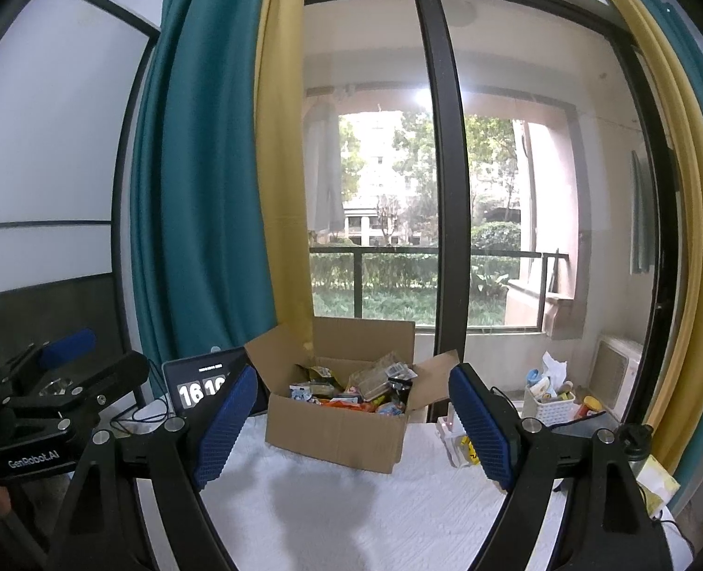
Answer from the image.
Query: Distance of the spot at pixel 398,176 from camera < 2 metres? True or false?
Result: true
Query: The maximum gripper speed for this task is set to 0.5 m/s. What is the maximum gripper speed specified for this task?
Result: 0.5 m/s
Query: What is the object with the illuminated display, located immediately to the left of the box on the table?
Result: It is a dark screen displaying large white digits.
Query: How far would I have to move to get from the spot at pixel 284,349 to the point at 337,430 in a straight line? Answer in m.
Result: 0.257 metres
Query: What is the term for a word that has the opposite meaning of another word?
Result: Such a word is called an antonym.
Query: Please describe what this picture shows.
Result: The picture shows black gripper jaws with blue pads in front of a table covered with a white cloth, on which an open cardboard box of assorted packaged items stands before a large window with teal and yellow curtains.
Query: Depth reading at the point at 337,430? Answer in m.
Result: 0.479 metres
